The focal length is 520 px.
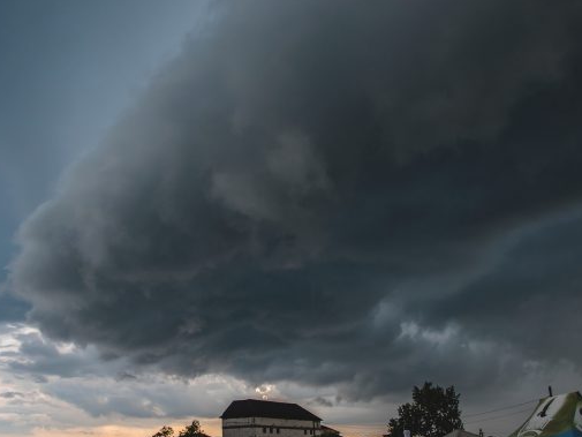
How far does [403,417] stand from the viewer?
61263 millimetres

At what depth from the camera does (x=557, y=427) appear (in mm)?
37415

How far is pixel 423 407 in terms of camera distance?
61.0 metres

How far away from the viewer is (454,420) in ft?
199
